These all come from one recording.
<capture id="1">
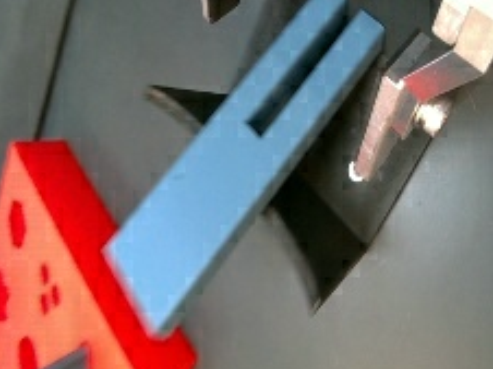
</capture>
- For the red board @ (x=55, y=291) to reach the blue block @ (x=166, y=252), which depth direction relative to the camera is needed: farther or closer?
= closer
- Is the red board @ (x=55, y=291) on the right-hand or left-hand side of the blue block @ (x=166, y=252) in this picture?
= left
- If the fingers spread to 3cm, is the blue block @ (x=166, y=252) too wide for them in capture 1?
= Yes
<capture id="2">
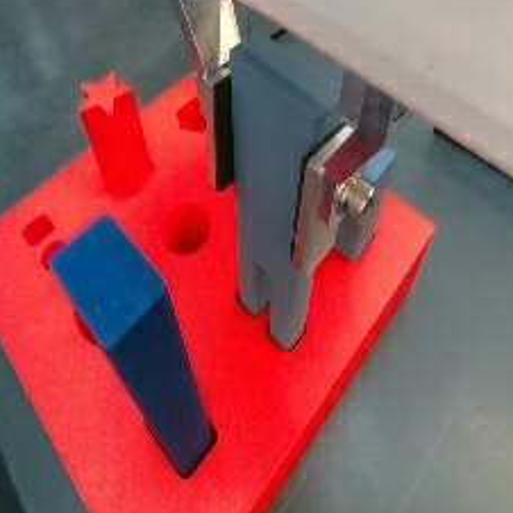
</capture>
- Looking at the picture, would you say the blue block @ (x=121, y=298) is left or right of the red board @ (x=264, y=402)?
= left
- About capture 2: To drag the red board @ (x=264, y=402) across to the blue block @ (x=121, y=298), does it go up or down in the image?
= up
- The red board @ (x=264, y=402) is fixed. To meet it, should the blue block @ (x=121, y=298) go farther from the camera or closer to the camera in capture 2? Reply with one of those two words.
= farther
